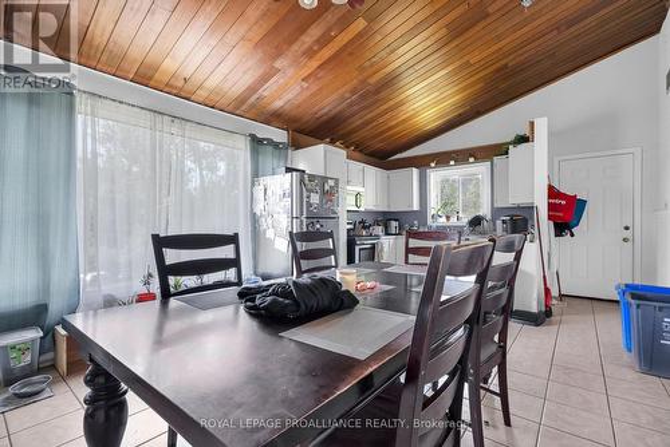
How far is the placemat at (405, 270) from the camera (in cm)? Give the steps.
Opposite edges: (383, 269), (426, 272)
Physical size ≈ 28.2 cm
Size in the image = √((426 − 383)² + (272 − 269)²) = 43 px
Focal length ≈ 300 px
Distance = focal length × physical size ÷ size in the image = 300 × 28.2 ÷ 43 = 196.7 cm
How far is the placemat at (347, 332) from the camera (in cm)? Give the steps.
Opposite edges: (279, 334), (415, 316)
Physical size ≈ 41.0 cm
Size in the image = √((415 − 279)² + (334 − 316)²) = 137 px
Distance = focal length × physical size ÷ size in the image = 300 × 41.0 ÷ 137 = 89.8 cm
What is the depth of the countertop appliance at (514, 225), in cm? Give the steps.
Opposite edges: (500, 224), (528, 224)
Physical size ≈ 32.6 cm
Size in the image = 528 − 500 = 28 px
Distance = focal length × physical size ÷ size in the image = 300 × 32.6 ÷ 28 = 349.3 cm
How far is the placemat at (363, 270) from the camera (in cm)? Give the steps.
Opposite edges: (355, 269), (376, 269)
Physical size ≈ 13.8 cm
Size in the image = 376 − 355 = 21 px
Distance = focal length × physical size ÷ size in the image = 300 × 13.8 ÷ 21 = 197.1 cm
